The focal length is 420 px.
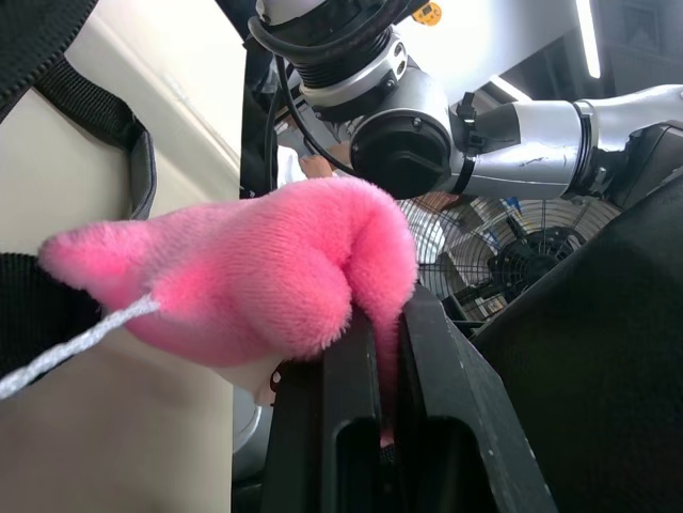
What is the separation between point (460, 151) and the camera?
271mm

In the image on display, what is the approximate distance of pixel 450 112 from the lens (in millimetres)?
272

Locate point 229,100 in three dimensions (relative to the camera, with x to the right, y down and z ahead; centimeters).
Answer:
(-10.9, -15.6, 42.6)

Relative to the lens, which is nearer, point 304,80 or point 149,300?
point 149,300

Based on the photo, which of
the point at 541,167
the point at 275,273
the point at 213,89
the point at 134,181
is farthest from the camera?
the point at 213,89

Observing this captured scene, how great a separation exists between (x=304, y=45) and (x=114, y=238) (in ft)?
0.583

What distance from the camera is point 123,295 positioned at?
77 mm

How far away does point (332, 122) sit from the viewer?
0.264m

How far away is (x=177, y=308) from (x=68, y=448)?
63 mm

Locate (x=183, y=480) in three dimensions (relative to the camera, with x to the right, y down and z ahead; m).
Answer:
(-0.047, 0.068, 0.126)

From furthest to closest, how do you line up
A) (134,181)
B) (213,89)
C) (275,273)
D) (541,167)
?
(213,89) → (541,167) → (134,181) → (275,273)

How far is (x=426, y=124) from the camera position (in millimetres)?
245

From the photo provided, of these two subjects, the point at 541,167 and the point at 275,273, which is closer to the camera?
the point at 275,273

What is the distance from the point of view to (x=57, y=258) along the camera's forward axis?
80 mm

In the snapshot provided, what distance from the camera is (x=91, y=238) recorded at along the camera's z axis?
0.080m

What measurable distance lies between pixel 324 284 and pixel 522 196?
0.887 feet

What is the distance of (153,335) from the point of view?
2.98 inches

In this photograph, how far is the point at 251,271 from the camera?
0.066 m

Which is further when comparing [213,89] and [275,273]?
[213,89]

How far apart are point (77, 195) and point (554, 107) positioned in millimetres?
281

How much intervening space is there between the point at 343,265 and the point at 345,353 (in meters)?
0.016

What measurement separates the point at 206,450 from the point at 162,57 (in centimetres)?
31.8

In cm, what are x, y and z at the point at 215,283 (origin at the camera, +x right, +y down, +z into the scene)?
(-2.0, 0.5, 6.9)
